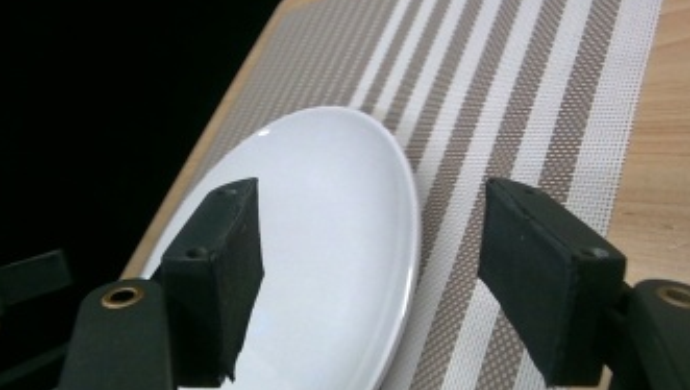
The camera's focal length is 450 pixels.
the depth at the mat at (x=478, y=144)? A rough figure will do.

0.19 meters

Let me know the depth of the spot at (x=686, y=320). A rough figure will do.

0.06 meters

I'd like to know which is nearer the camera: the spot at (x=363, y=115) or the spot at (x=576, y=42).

The spot at (x=576, y=42)

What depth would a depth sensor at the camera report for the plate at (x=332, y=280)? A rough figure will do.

0.21 meters

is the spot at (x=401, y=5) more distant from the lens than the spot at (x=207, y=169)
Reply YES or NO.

NO

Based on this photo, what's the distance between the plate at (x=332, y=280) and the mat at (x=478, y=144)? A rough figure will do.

0.09 meters

